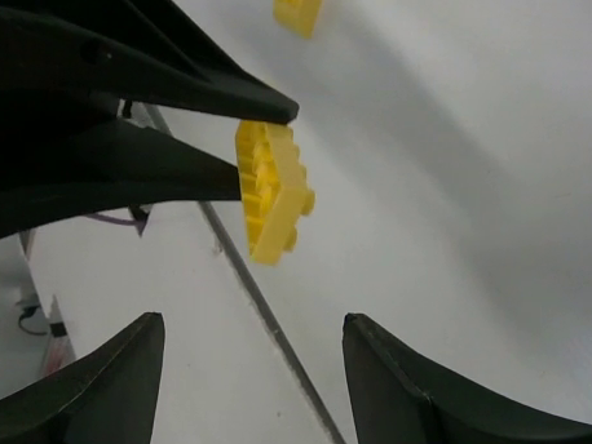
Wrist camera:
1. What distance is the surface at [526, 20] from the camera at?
276 millimetres
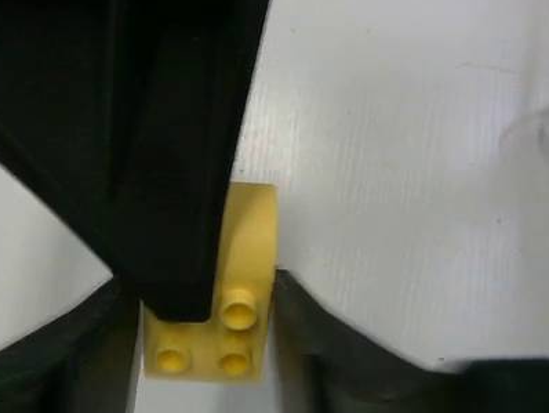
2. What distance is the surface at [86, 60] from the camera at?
90 millimetres
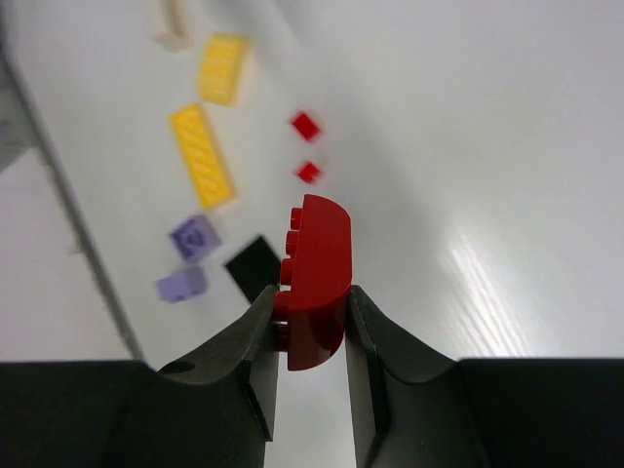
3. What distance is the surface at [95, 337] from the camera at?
384 millimetres
